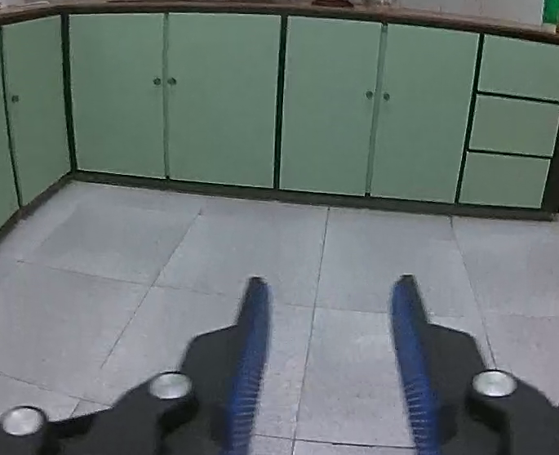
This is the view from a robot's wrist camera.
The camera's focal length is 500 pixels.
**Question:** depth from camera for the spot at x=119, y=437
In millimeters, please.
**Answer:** 72 millimeters

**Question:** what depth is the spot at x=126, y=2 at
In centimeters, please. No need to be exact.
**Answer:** 182 centimeters

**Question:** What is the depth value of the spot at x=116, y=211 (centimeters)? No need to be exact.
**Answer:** 187 centimeters

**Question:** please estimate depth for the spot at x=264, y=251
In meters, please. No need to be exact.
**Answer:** 1.68 meters

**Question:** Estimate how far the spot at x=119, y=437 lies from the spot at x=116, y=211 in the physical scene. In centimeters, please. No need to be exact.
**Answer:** 190 centimeters

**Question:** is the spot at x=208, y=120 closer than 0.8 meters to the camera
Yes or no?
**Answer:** no

